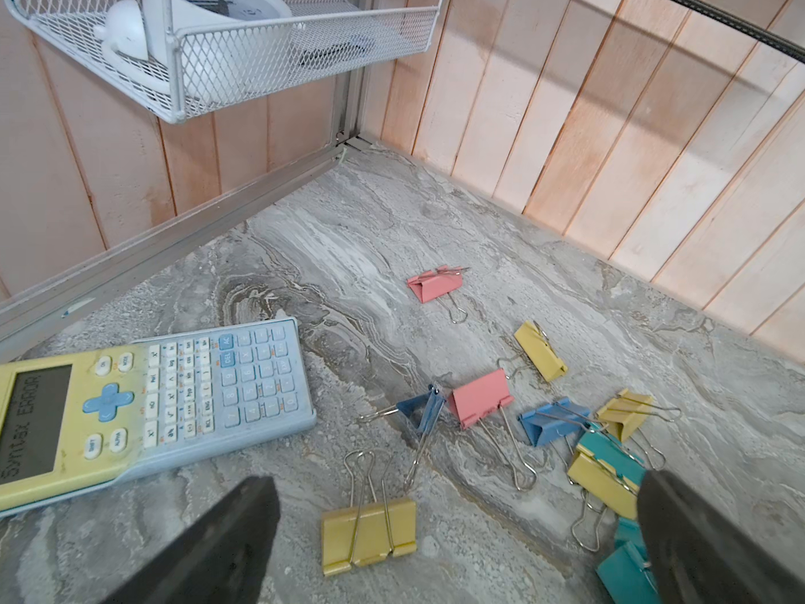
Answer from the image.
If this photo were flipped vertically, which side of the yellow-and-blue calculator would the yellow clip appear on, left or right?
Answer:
Right.
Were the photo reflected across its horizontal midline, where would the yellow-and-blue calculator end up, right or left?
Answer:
Left.
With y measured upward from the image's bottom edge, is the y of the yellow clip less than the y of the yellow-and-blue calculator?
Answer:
Yes.
